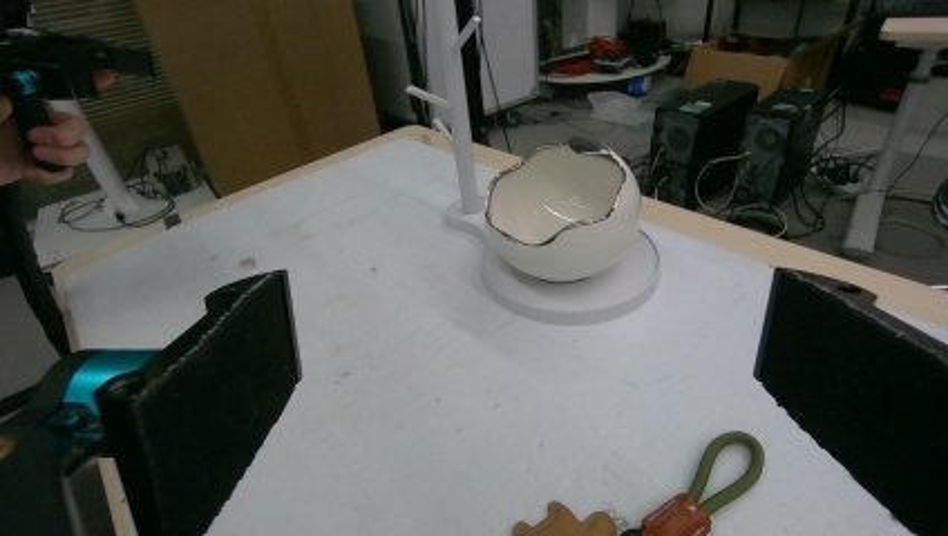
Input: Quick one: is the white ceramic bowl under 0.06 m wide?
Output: No
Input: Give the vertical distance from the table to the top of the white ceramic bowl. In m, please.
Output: 0.107 m
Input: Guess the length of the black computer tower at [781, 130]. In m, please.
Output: 0.415 m
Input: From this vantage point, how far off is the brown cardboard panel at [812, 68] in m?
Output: 2.250 m
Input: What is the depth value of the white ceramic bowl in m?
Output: 0.461 m
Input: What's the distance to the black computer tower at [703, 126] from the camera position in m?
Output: 1.571 m
